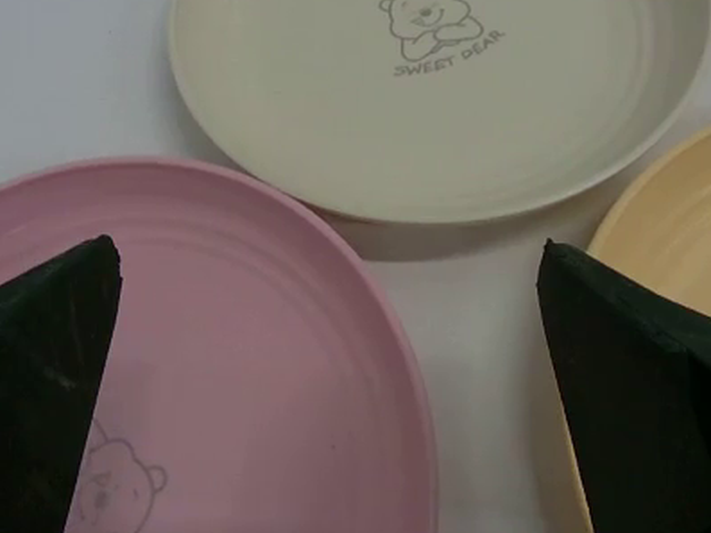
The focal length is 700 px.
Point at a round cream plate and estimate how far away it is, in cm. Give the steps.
Pixel: (441, 22)
Endpoints: (171, 21), (710, 21)
Size in the image = 710 − 171 = 539 px
Physical size ≈ 20.0 cm
Distance = focal length × physical size ÷ size in the image = 700 × 20.0 ÷ 539 = 26.0 cm
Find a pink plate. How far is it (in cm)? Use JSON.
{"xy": [258, 467], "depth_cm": 19.7}
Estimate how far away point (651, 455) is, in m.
0.095
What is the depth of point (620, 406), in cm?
10.6
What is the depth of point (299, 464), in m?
0.196
